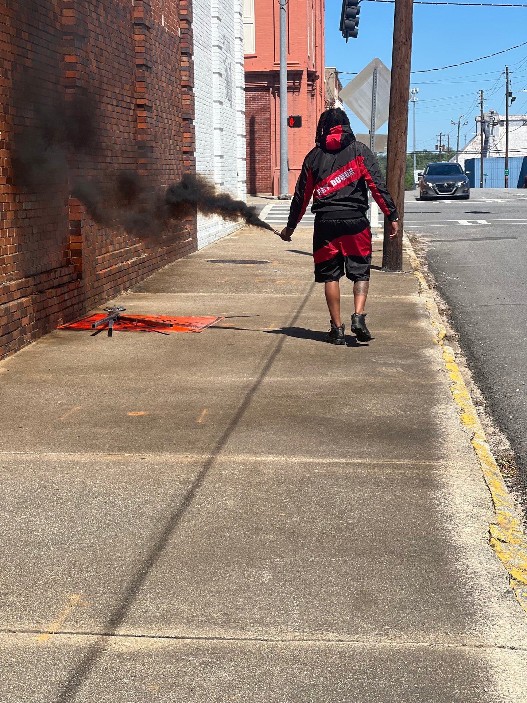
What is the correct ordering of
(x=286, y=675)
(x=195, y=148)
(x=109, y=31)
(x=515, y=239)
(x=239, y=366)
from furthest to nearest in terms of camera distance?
1. (x=515, y=239)
2. (x=195, y=148)
3. (x=109, y=31)
4. (x=239, y=366)
5. (x=286, y=675)

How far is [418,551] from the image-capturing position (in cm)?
351

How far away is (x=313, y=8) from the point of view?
41.4 metres

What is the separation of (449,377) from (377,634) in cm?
369

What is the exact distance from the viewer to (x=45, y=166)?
7680 millimetres

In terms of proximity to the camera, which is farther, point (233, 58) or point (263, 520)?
point (233, 58)

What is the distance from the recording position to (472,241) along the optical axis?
17547 millimetres

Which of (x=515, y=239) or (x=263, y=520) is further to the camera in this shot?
(x=515, y=239)

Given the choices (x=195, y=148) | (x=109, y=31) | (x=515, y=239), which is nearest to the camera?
(x=109, y=31)

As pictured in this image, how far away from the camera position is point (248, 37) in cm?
3475

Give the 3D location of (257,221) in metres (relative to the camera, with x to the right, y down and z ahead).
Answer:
(-0.06, -1.37, 8.84)

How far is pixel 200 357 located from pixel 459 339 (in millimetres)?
2790

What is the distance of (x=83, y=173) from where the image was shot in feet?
28.2

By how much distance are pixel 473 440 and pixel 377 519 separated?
130 centimetres

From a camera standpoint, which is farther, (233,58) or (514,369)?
(233,58)

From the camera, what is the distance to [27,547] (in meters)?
3.56

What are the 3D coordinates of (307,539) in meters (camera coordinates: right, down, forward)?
(0.19, 0.81, 3.63)

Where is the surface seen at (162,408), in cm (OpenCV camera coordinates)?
(-67, 38, 555)

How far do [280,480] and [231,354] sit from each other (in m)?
2.90

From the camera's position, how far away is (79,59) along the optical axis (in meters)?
8.28

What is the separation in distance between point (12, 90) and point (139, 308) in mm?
3020

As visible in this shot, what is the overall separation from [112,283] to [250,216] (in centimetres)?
192

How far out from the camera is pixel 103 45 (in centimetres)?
925
